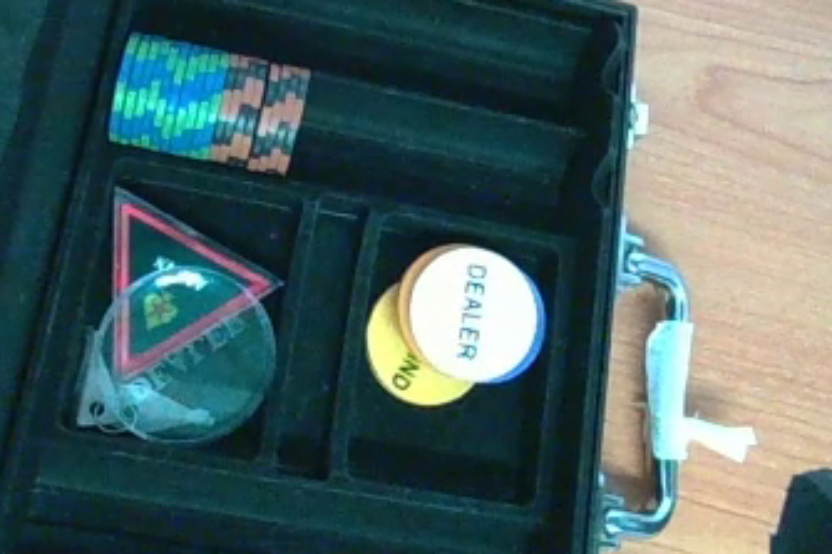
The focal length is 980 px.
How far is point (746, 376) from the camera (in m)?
0.388
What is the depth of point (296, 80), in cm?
33.9
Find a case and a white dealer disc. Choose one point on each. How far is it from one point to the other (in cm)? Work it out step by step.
Case: at (428, 535), depth ≈ 34.3 cm
White dealer disc: at (473, 321), depth ≈ 34.8 cm
Gap across the image ≈ 7.7 cm
Depth gap = 34.8 - 34.3 = 0.5 cm
Total distance = sqrt(gap across the image^2 + depth gap^2) = sqrt(7.7^2 + 0.5^2) = 7.7 cm
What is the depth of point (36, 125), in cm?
32.3
